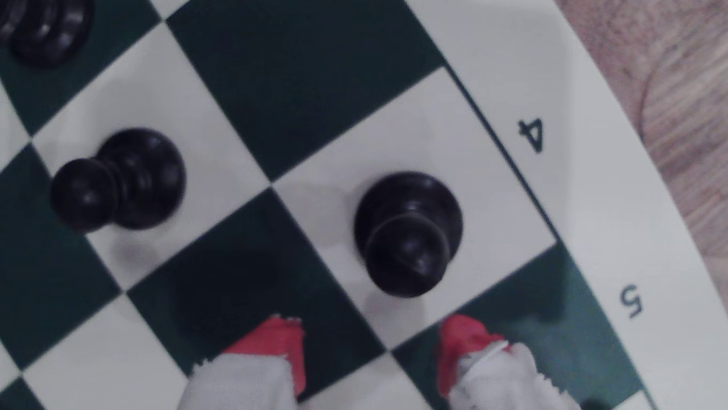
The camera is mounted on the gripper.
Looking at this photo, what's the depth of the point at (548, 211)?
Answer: 0.112 m
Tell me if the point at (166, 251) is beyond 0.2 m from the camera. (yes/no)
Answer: no
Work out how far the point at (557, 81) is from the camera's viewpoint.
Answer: 0.108 m
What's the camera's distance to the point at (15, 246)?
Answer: 0.120 m
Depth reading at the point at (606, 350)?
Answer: 0.115 m
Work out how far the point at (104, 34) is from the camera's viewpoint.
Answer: 0.112 m
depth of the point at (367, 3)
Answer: 0.109 m
